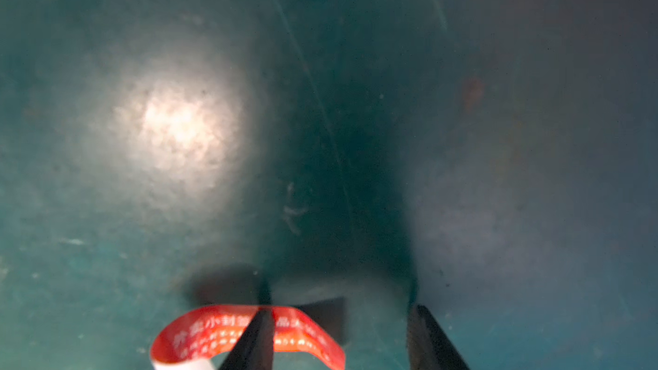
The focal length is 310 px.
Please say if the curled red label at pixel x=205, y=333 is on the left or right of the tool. left
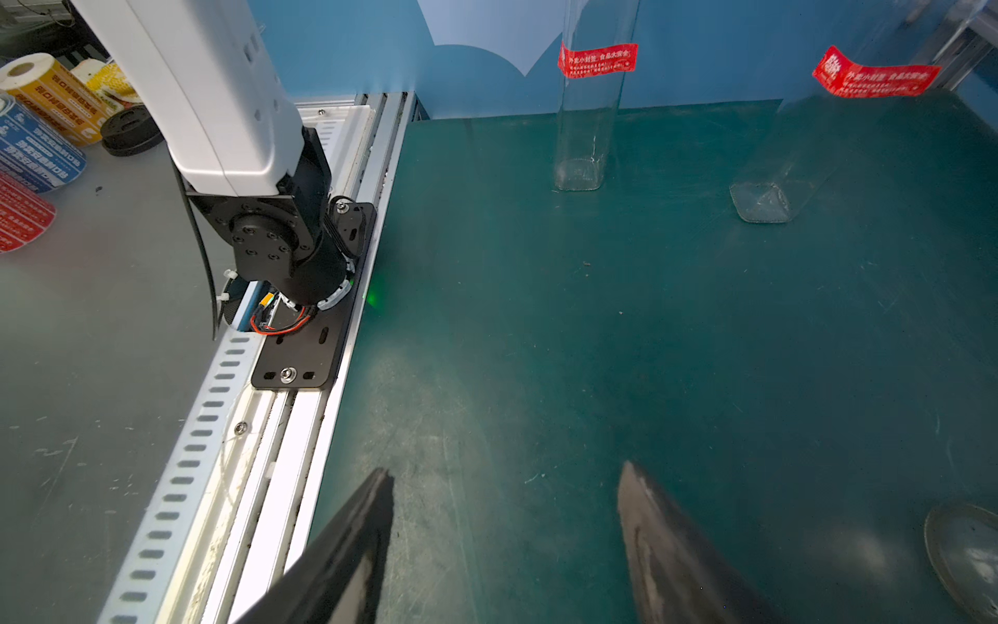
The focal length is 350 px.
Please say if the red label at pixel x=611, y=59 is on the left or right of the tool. right
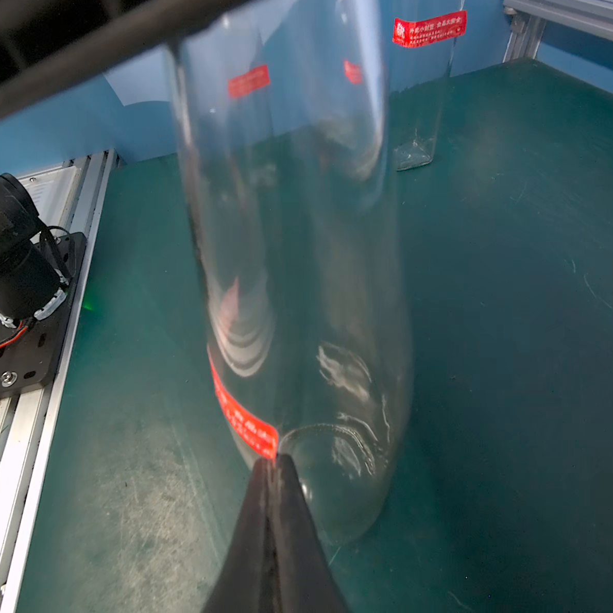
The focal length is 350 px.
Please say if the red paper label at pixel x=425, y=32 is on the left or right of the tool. right
